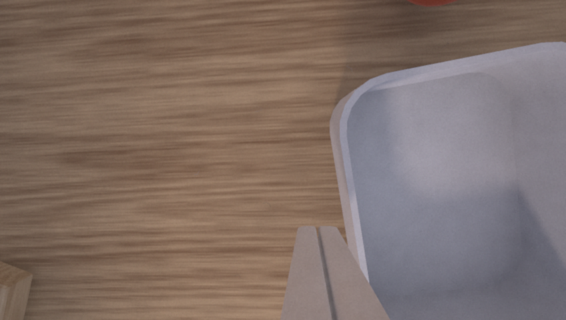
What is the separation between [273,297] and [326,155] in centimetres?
8.2

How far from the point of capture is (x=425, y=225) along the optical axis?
0.13 meters

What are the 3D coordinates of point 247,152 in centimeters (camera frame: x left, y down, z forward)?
(1.8, -0.4, 14.0)

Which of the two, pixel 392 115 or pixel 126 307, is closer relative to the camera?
pixel 392 115

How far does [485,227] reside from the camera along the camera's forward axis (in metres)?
0.13

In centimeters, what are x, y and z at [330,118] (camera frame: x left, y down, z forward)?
(-2.3, -2.0, 13.4)

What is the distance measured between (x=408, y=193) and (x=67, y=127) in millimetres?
179

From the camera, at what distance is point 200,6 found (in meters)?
0.13

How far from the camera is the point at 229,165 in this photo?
0.465 ft

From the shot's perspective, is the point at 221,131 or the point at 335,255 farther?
the point at 221,131

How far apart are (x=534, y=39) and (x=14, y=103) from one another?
257 mm

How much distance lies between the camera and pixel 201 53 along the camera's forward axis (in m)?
0.14

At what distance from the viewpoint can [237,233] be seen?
146mm

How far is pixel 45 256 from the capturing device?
158 millimetres

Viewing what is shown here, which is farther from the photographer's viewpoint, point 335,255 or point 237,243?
point 237,243

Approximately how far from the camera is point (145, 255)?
0.15 meters

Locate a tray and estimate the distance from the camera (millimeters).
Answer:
(459,185), 130 millimeters

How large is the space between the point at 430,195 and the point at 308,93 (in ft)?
0.25
